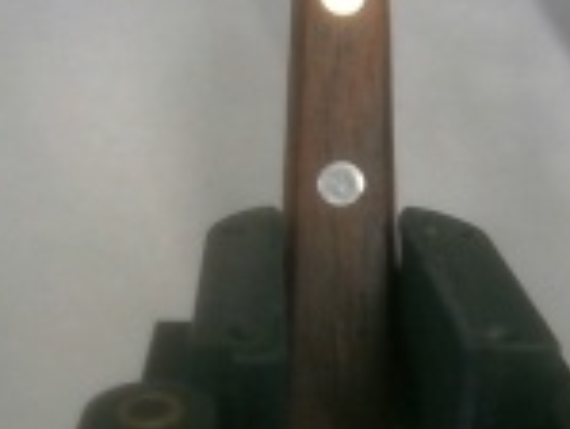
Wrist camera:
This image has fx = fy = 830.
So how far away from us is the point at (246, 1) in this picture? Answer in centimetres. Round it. 18 centimetres
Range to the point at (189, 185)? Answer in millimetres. 172 millimetres
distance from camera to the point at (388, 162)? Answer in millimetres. 92 millimetres
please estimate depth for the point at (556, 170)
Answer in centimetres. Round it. 17 centimetres
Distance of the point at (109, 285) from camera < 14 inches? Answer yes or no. yes
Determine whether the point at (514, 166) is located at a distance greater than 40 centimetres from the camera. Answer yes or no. no
